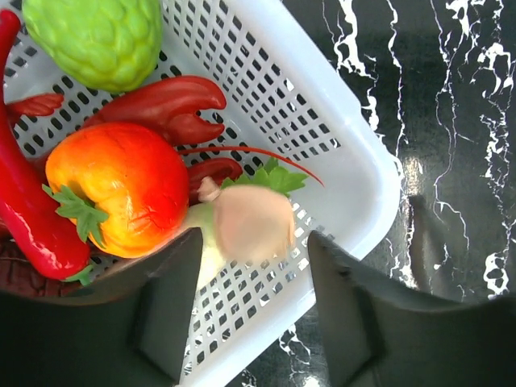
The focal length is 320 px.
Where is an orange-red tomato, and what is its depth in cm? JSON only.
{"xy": [117, 185], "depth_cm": 15.7}
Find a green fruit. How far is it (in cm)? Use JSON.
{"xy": [93, 36], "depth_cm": 16.7}
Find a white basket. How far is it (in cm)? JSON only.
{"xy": [355, 161], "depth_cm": 17.2}
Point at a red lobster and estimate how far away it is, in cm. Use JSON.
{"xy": [161, 105], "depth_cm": 20.2}
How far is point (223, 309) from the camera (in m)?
0.203
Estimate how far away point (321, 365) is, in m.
0.298
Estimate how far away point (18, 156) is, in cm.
17.7
